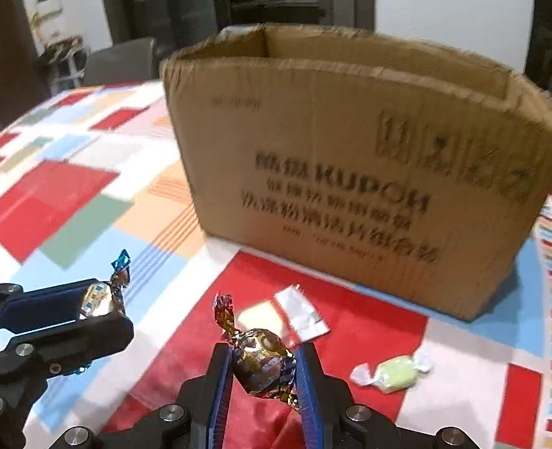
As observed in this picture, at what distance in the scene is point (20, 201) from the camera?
1.215ft

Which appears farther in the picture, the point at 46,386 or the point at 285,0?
the point at 285,0

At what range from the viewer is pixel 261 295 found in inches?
8.95

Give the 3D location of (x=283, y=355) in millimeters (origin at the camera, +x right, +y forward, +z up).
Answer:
(3, 113, -49)

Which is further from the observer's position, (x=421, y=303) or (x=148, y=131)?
(x=148, y=131)

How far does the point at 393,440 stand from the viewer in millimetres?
61

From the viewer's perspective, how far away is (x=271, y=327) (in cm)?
19.7

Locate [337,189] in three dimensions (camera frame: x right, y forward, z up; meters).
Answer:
(0.035, 0.178, 0.020)

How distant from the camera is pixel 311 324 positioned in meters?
0.20

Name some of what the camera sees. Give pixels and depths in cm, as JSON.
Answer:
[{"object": "open cardboard box", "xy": [362, 167], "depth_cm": 16.1}, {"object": "pale yellow snack", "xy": [292, 315], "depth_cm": 20.7}, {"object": "green twist-wrapped candy", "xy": [394, 371], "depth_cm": 16.8}]

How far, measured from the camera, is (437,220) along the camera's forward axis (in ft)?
0.52

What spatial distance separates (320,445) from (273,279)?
17.4 cm

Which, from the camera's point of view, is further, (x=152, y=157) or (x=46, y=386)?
(x=152, y=157)

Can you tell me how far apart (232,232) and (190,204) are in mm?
84

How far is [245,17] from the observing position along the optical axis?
3.00m

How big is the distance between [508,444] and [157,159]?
45.9 centimetres

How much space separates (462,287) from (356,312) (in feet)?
0.25

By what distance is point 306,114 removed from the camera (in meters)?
0.16
